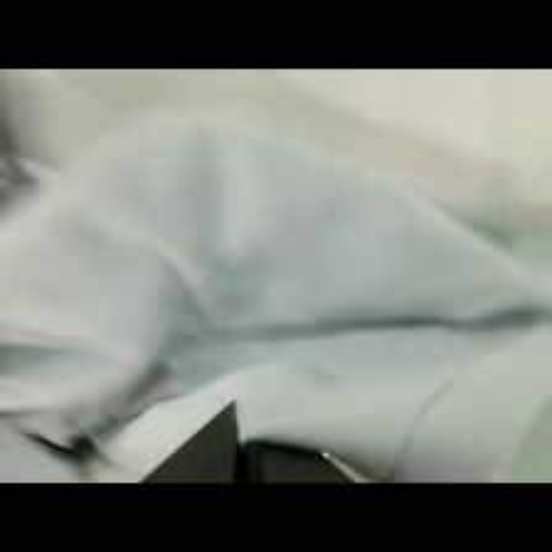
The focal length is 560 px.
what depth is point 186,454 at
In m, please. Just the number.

0.147

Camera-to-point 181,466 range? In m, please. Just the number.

0.138

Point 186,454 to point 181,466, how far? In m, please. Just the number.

0.008

